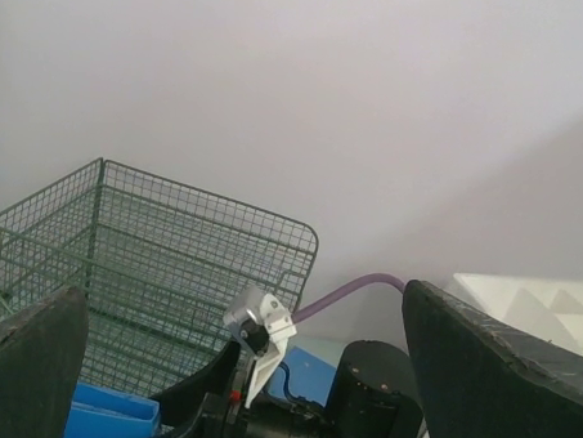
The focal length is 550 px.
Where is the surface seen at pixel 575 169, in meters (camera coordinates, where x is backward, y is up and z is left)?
(-0.820, 0.070, -0.403)

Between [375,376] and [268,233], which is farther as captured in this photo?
[268,233]

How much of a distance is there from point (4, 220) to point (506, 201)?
2.351 feet

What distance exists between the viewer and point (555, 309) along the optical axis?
0.657m

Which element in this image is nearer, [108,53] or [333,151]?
[108,53]

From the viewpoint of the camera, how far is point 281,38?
691mm

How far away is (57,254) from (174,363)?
220 millimetres

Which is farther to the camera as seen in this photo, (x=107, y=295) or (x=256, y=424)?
(x=107, y=295)

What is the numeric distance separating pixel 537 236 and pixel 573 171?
108 millimetres

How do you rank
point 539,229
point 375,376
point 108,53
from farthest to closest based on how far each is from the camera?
point 539,229, point 108,53, point 375,376

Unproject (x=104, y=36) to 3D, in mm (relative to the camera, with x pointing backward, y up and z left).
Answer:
(-667, 225, 231)

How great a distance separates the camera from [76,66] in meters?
0.679

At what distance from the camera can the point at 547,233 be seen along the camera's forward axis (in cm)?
86.5

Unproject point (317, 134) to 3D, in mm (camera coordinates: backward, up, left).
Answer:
(-755, 114, -33)

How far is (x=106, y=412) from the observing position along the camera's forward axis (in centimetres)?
39.7

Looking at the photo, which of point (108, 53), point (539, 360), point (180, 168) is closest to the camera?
point (539, 360)

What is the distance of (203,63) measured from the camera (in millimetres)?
696

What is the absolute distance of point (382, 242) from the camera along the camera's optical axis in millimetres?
843

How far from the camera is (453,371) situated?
11.5 centimetres

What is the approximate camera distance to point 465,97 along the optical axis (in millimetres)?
752

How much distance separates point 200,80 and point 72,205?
9.36 inches

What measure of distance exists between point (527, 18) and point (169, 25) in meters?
0.444

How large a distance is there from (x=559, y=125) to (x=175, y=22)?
20.90 inches
